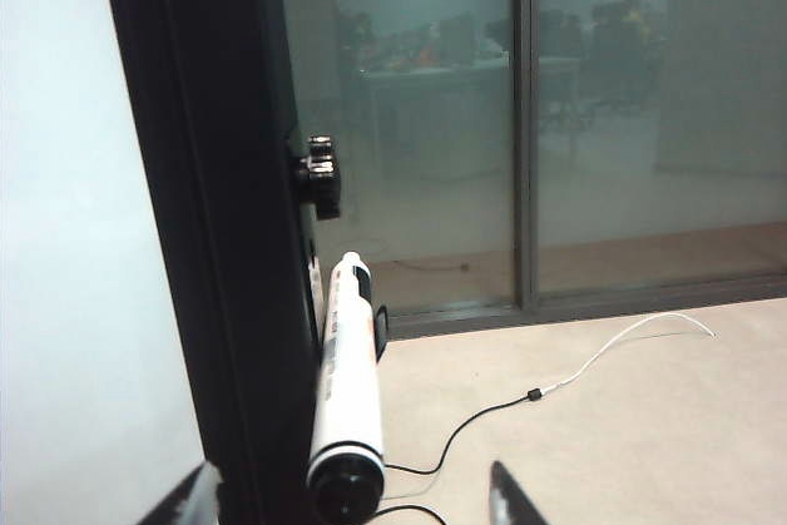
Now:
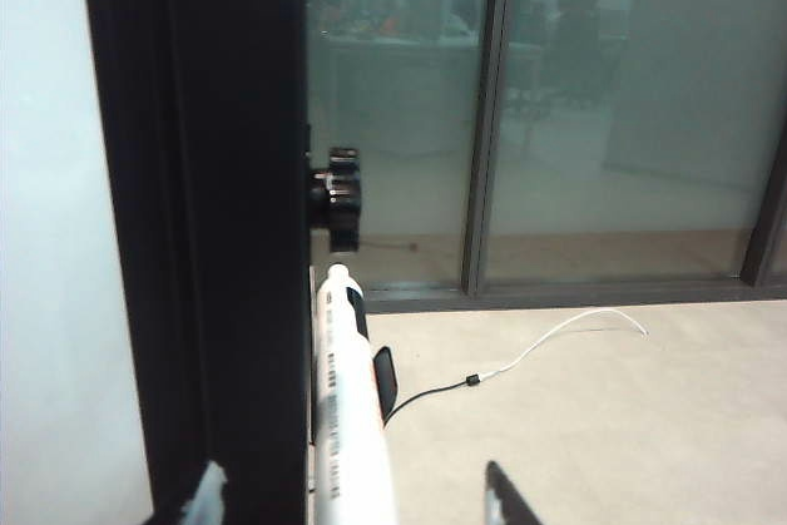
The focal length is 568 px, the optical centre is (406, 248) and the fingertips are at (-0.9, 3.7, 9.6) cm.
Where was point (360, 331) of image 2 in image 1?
[362, 295]
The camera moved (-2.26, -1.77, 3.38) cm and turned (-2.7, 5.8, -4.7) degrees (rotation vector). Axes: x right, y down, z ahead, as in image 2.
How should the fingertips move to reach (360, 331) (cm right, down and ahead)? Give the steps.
Same point in image 1: (362, 295)
Lens distortion: small
With the camera's turn undone = (362, 295) rotated by (2.7, -5.8, 4.7) degrees = (301, 262)
Shift in y = 262 − 331 = -69 px
Pixels from centre = 262 − 248 = 14 px
Depth = (focal length × move down − pixels from centre × move ahead) ÷ shift = (568 × (-1.77) − 14 × 3.38) ÷ (-69) = (-1005.36 − 47.32) ÷ (-69) = -1052.68 ÷ (-69) = 15.3 cm
Right of the camera = (x − centre x) × depth ÷ focal length = (360 − 406) × 15.3 ÷ 568 = -1.2 cm
Down from the camera = (y − centre y) × depth ÷ focal length = (331 − 248) × 15.3 ÷ 568 = 2.2 cm
Offset = (right, down, depth) − fingertips = (-1.2, 2.2, 15.3) − (-0.9, 3.7, 9.6) = (-0.3, -1.5, 5.7) cm
If I closed now, would that point be between the fingertips? no
